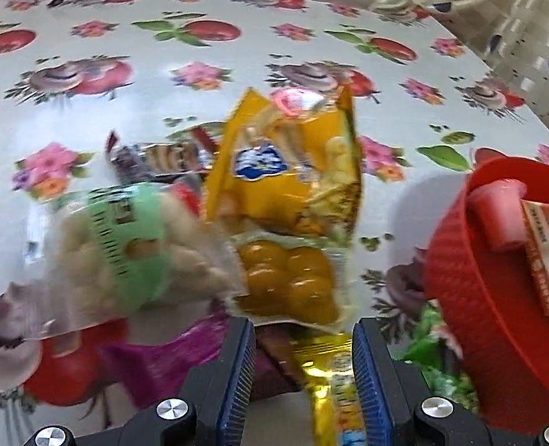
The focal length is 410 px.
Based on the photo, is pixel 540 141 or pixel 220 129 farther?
pixel 540 141

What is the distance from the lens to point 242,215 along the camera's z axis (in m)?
0.216

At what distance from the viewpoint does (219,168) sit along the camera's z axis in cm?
23.6

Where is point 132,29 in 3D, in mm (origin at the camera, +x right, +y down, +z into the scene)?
(-164, -219, 410)

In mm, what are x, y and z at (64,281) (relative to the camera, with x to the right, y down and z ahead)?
(-89, 24, 156)

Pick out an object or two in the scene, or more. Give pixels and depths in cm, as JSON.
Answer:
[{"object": "red bowl", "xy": [476, 300], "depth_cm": 17.4}]

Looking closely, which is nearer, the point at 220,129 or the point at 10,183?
the point at 10,183

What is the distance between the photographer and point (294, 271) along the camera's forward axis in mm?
206

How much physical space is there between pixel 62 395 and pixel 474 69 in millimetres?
583

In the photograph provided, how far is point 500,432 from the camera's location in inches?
2.72

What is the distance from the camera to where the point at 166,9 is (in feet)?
1.529

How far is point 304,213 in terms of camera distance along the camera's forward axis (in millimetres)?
214

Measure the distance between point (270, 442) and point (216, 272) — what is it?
8.0 centimetres

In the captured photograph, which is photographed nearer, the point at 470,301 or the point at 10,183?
the point at 470,301

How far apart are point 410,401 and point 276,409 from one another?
0.110 m

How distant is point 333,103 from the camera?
23.5 cm

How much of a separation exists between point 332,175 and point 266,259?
2.25 inches

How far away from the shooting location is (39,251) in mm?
160
